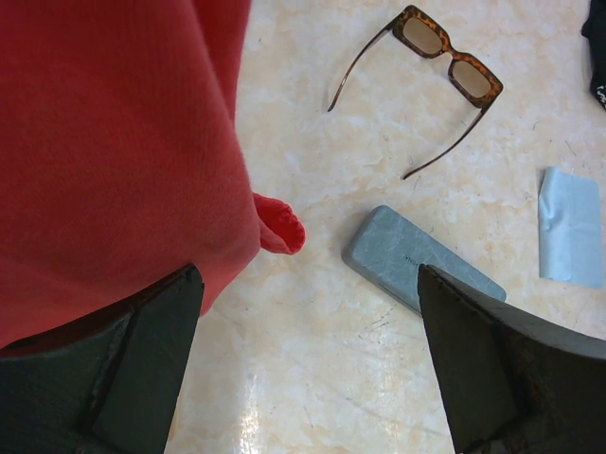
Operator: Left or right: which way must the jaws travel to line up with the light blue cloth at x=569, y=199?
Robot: right
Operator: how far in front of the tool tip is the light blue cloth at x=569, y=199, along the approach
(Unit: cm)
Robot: 23.8
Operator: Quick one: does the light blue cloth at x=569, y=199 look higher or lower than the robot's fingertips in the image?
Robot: higher
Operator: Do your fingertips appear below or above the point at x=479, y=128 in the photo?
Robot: below
